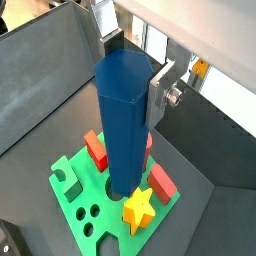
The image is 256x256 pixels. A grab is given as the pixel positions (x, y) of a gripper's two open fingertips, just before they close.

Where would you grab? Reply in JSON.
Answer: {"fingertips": [[50, 178], [85, 180]]}

